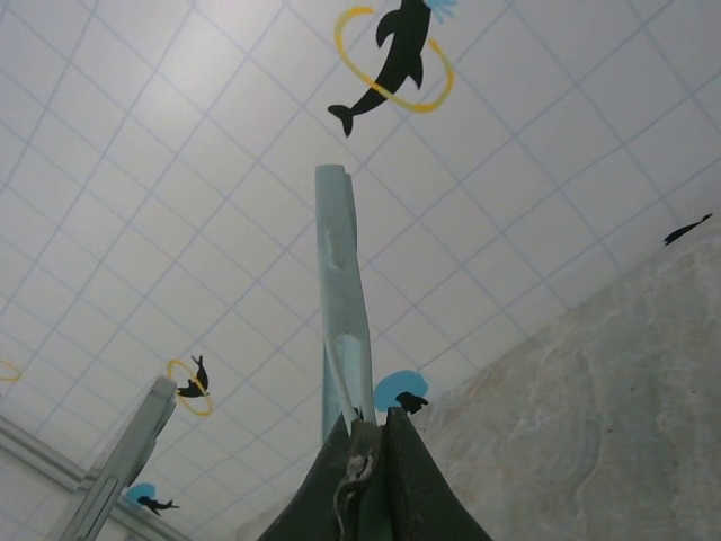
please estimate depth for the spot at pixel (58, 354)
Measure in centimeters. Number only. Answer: 66.7
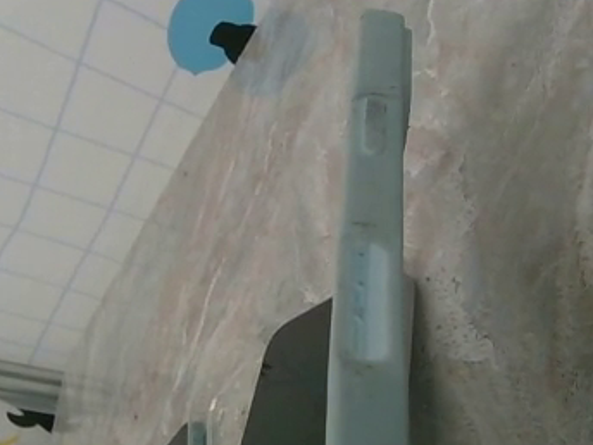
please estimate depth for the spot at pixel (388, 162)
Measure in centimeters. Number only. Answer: 11.5
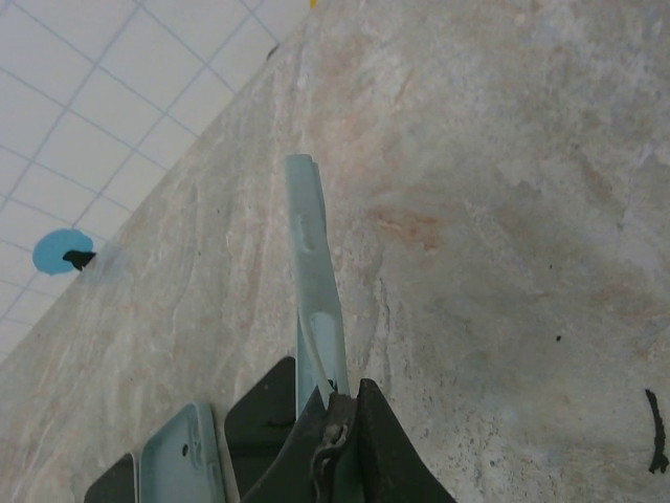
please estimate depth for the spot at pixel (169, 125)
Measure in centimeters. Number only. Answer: 47.0
